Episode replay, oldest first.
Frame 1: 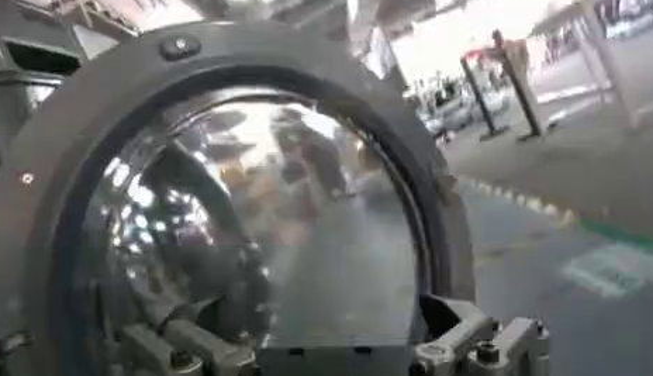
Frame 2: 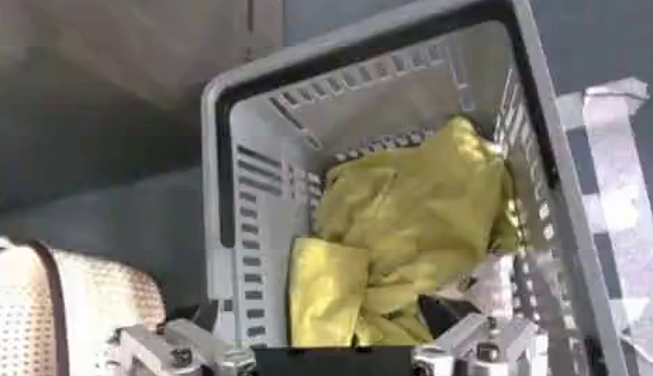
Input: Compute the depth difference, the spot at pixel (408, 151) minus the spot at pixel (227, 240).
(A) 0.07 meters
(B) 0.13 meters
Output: B
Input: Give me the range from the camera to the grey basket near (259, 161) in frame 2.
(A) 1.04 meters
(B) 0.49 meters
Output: B
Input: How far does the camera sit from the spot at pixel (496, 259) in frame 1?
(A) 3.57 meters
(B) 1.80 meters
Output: B
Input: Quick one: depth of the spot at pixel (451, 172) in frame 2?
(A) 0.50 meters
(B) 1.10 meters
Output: A
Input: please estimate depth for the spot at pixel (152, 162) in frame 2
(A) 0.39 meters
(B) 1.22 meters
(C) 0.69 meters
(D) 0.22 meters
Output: C
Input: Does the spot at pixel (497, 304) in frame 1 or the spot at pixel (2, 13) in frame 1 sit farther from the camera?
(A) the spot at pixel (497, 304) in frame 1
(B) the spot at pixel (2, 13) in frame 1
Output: A
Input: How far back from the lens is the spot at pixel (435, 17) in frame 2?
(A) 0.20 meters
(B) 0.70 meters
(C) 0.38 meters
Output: C
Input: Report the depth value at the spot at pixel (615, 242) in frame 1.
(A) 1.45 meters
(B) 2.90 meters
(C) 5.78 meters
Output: A
